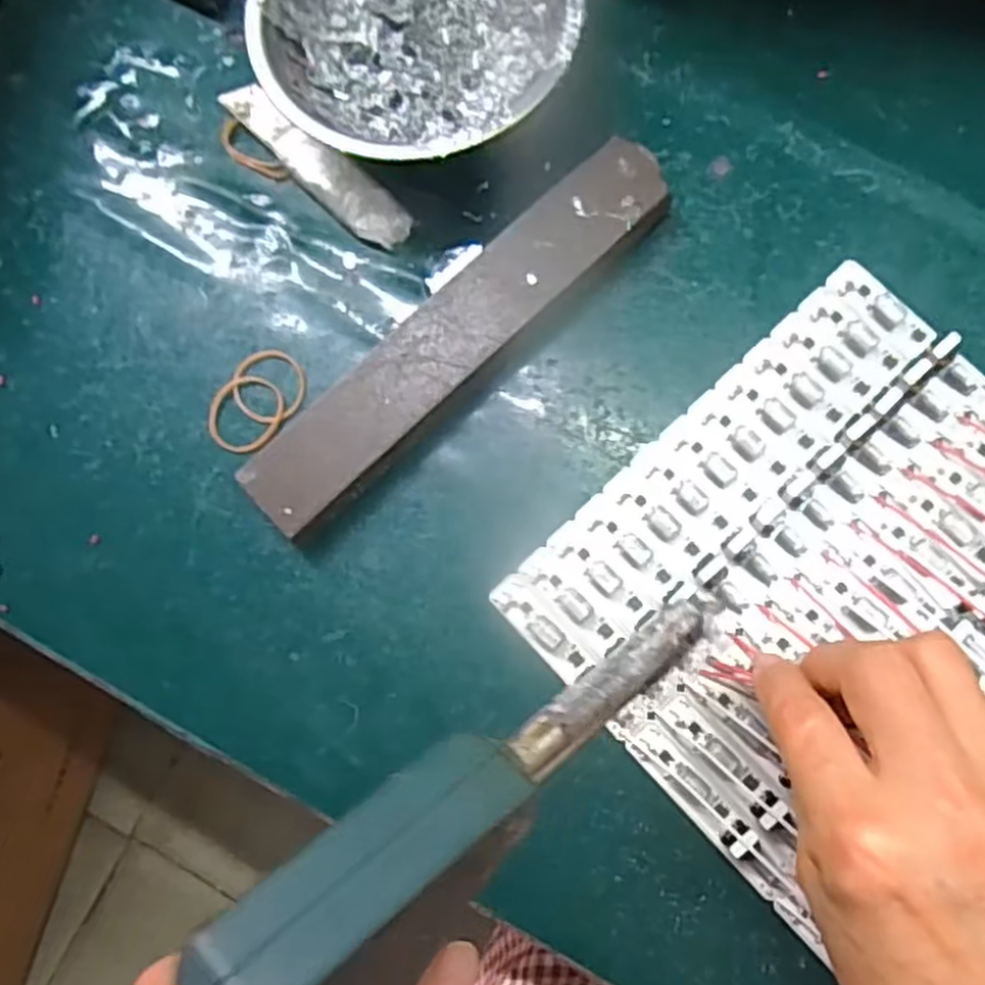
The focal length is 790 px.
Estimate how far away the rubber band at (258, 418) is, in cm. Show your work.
Opposite edges: (208, 413), (291, 413)
Actual span ≈ 3.4 cm
Span in pixels = 291 − 208 = 83 px
Depth = focal length × actual span / span in pixels = 790 × 3.4 / 83 = 32.4 cm
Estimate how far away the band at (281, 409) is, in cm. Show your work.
Opposite edges: (243, 414), (297, 360)
Actual span ≈ 3.1 cm
Span in pixels = √((297 − 243)² + (414 − 360)²) = 76 px
Depth = focal length × actual span / span in pixels = 790 × 3.1 / 76 = 32.2 cm
